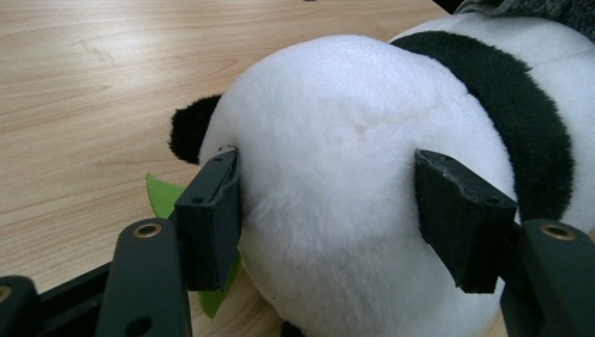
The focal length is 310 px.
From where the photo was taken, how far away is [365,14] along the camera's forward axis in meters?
0.382

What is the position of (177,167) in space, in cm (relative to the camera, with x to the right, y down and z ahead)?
(-7.1, -0.1, 17.9)

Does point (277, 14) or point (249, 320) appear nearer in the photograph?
point (249, 320)

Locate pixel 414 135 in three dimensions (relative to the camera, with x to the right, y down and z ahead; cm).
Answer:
(3.6, -1.0, 9.4)

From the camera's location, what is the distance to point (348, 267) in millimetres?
98

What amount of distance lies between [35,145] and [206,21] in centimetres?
17.3

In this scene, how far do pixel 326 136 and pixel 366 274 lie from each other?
47mm

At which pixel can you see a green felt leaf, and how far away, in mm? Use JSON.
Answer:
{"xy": [164, 195], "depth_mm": 144}

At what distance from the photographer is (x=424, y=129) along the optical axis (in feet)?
0.312

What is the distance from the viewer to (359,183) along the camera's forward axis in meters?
0.100

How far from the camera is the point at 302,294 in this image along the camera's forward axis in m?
0.095

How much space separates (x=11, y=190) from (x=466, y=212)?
0.192m

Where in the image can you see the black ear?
(191,129)

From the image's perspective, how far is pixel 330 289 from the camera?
0.330 ft

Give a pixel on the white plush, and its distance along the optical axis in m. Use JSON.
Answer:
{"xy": [351, 183], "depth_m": 0.100}

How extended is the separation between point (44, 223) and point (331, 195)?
13.7cm

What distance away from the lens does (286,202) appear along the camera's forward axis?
97 mm

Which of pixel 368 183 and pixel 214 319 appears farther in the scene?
pixel 214 319

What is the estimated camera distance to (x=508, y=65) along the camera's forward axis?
12.1 cm

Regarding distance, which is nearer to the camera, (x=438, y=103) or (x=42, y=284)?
(x=438, y=103)
